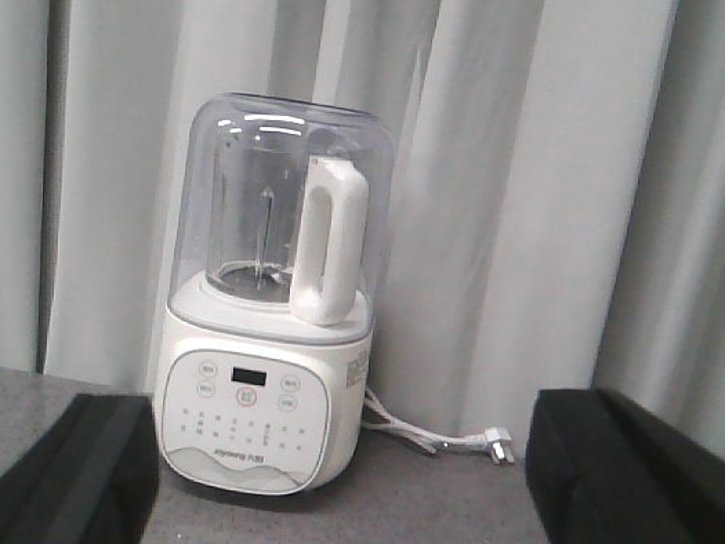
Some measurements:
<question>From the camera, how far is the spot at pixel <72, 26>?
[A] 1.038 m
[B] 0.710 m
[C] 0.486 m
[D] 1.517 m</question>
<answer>[B]</answer>
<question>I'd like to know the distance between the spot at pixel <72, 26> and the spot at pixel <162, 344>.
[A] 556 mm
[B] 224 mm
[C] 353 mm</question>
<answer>[C]</answer>
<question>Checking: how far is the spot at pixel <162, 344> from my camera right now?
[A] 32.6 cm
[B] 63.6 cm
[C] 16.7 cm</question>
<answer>[B]</answer>
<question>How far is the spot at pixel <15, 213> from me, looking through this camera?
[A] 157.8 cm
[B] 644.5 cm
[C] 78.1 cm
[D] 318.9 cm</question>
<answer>[C]</answer>
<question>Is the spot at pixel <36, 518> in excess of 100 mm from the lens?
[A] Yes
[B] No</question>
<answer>[B]</answer>
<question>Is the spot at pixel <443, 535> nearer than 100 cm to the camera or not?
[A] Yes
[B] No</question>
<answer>[A]</answer>
